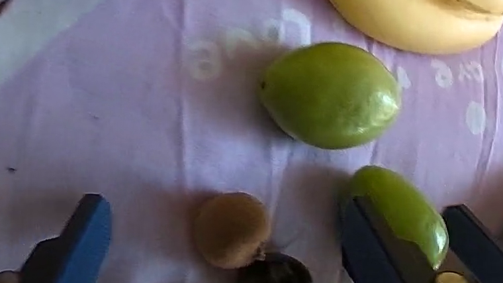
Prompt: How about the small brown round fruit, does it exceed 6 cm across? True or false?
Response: False.

